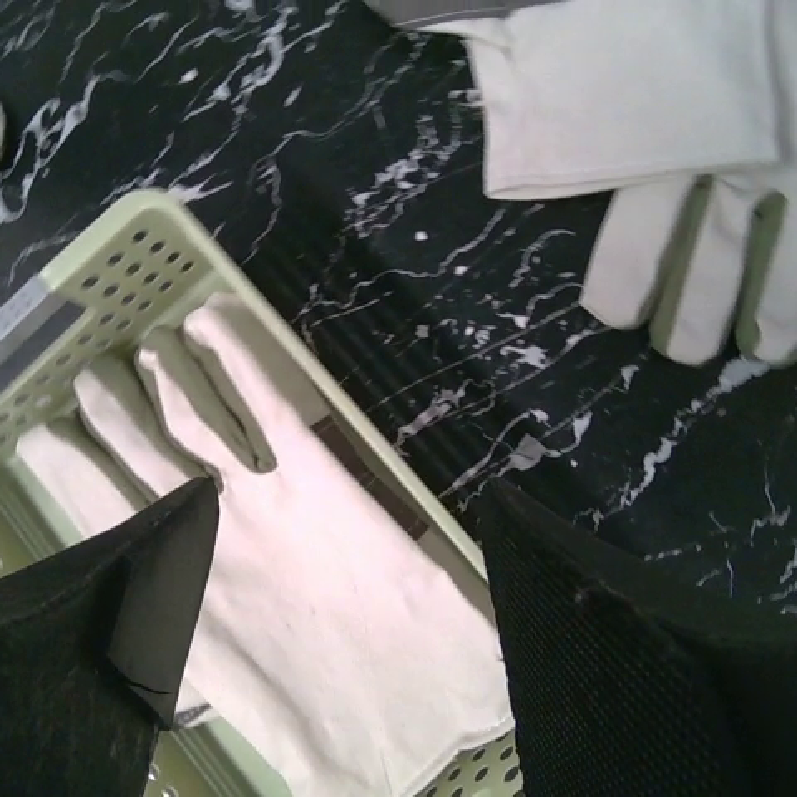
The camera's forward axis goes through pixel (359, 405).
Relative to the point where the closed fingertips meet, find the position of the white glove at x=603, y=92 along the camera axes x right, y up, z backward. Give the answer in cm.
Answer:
(11.8, 16.8, -15.6)
